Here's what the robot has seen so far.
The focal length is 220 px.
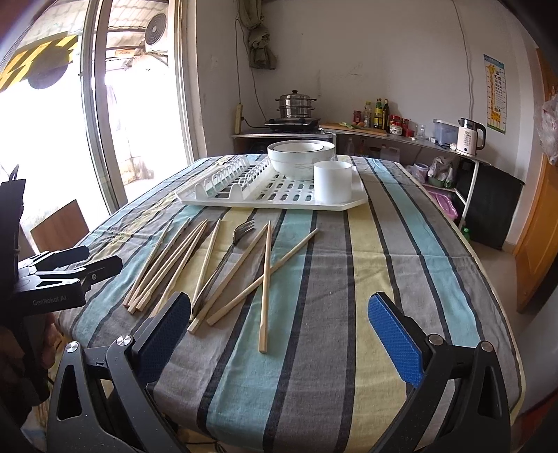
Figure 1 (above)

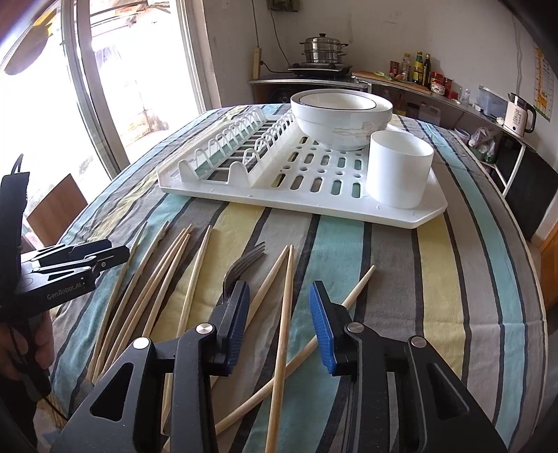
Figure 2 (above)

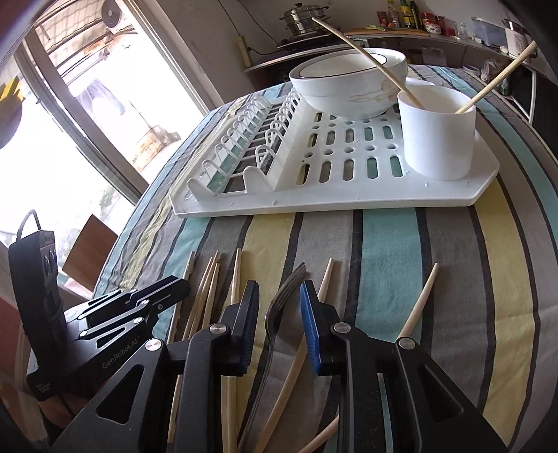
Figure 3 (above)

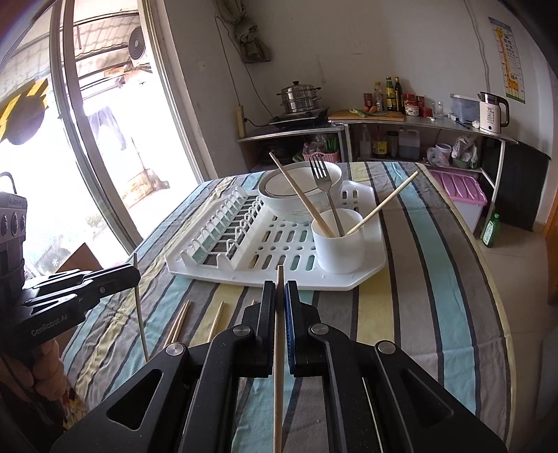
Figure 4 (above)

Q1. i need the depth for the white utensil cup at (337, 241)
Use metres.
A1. 0.240 m.

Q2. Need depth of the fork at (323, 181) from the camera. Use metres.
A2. 0.298 m.

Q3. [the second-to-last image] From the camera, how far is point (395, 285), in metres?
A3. 0.121 m.

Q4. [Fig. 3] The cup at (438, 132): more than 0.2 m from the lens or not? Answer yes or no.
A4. No.

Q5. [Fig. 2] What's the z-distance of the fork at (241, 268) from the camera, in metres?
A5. 0.176 m.

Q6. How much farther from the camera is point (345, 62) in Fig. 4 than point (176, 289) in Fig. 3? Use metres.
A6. 0.937 m.

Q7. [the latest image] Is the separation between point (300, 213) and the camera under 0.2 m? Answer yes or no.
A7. No.

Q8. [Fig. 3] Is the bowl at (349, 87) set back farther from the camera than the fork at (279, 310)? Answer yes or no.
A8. Yes.

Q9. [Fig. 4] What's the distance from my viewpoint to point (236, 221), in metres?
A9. 0.452 m.

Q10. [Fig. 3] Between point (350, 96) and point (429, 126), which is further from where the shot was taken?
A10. Point (350, 96).

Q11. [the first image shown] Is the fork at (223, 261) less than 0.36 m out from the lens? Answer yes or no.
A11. Yes.

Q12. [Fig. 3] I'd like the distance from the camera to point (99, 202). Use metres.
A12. 0.726 m.

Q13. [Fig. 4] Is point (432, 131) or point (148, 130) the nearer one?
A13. Point (432, 131).

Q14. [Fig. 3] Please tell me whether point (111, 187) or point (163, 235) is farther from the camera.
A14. Point (111, 187).

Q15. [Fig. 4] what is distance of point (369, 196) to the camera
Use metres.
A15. 0.395 m.

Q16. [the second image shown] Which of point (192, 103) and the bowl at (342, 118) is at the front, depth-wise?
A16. The bowl at (342, 118).

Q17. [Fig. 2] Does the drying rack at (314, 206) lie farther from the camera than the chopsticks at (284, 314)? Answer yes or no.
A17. Yes.

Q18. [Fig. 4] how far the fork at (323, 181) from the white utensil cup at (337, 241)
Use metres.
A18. 0.103 m.

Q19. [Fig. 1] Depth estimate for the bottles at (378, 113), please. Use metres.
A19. 1.309 m.

